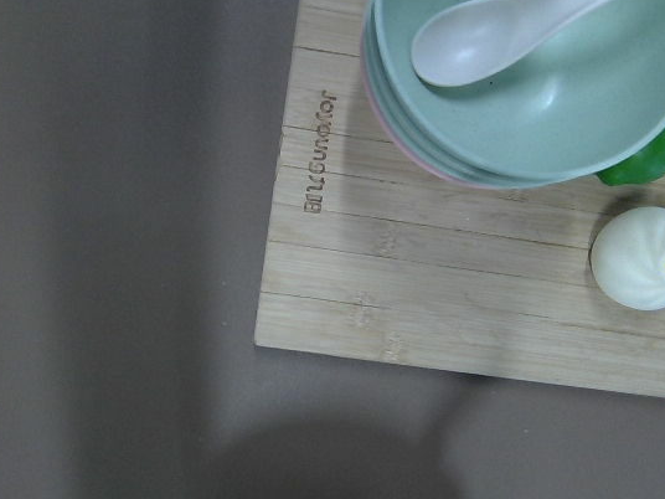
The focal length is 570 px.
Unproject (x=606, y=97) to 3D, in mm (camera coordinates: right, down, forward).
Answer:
(124, -69, 262)

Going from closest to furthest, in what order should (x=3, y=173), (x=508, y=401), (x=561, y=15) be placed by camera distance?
(x=561, y=15)
(x=3, y=173)
(x=508, y=401)

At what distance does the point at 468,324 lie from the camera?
0.349 meters

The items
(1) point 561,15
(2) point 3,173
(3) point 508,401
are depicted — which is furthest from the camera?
(3) point 508,401

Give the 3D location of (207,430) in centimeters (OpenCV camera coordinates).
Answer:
(-7.9, 11.4, 36.2)

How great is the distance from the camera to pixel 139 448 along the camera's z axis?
360mm

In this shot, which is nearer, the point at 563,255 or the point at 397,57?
the point at 397,57

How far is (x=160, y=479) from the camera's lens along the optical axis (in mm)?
363

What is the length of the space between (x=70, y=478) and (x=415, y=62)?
0.323 m

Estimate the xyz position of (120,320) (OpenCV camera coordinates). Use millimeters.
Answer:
(-131, 44, 352)

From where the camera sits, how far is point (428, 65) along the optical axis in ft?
0.871

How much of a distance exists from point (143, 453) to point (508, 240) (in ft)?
0.860

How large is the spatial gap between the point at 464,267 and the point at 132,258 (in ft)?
0.661

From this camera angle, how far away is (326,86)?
329 mm

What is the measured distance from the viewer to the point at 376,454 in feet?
1.211

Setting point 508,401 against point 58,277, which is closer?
point 58,277

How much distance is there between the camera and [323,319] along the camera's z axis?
34.3cm

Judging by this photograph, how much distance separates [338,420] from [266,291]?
0.321 ft

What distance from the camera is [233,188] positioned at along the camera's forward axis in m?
0.347

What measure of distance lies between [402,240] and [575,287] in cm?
10.9

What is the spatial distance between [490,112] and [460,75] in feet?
0.081

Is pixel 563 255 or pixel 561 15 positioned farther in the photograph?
pixel 563 255

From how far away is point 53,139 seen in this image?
0.339 metres
